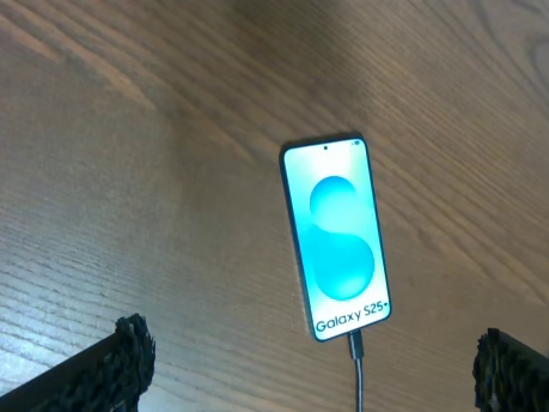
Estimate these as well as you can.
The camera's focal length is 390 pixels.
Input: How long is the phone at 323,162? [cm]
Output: It measures roughly 15.8 centimeters.
